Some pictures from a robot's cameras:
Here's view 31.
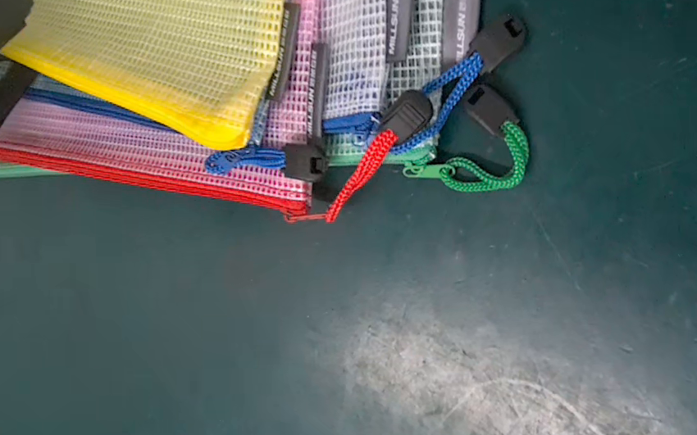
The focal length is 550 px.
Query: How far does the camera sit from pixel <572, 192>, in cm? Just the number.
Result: 18.0
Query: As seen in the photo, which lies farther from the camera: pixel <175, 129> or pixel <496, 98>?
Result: pixel <175, 129>
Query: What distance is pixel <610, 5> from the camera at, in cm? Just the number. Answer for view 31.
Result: 16.6
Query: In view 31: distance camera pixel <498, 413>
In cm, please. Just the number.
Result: 20.6
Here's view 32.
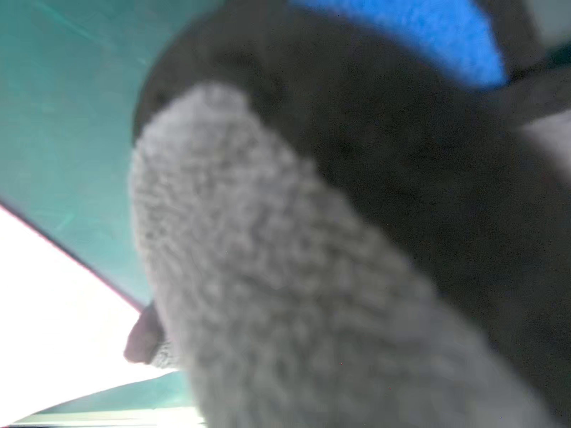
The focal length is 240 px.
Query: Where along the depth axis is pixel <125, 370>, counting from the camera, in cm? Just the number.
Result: 19.2
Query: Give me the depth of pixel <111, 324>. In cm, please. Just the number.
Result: 15.4
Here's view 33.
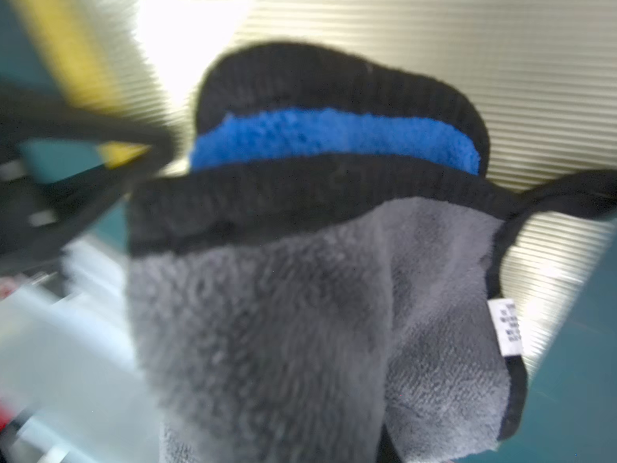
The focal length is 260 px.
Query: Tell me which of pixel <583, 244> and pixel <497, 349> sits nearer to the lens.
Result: pixel <497, 349>
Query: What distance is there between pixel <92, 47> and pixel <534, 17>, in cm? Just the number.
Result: 21.1
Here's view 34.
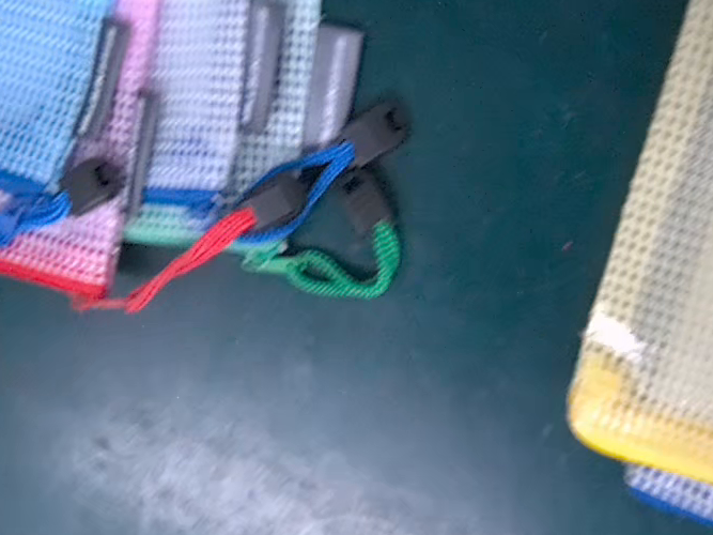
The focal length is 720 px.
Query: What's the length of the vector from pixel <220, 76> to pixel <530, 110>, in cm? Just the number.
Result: 8.8
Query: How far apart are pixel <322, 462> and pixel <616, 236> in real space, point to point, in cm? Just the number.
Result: 10.8
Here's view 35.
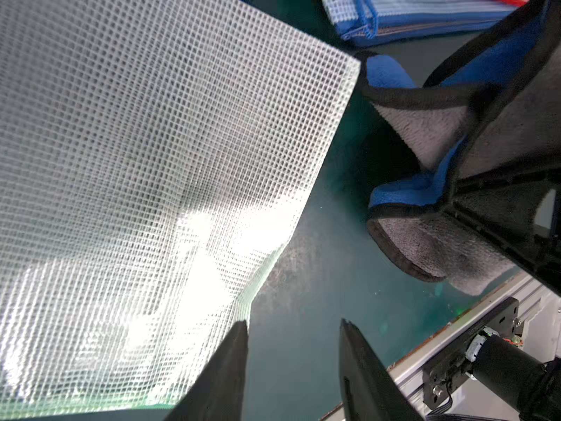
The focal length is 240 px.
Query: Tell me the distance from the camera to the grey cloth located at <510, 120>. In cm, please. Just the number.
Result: 9.0
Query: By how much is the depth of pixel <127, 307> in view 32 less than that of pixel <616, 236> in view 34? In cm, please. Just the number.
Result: 5.8
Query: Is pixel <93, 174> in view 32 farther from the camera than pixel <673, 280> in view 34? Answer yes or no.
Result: No.
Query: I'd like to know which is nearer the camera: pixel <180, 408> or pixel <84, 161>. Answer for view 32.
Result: pixel <84, 161>
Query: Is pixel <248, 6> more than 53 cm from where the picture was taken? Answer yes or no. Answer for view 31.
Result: No.
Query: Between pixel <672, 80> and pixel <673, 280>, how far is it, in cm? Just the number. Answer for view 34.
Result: 4.9
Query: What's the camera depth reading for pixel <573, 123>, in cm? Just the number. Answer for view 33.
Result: 9.8
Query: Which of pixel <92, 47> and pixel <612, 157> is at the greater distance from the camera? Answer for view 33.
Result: pixel <92, 47>
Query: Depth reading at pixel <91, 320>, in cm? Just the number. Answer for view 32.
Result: 15.3
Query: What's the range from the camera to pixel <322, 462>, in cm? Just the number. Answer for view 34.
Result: 22.8
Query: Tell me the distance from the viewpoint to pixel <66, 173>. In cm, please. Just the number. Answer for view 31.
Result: 29.2
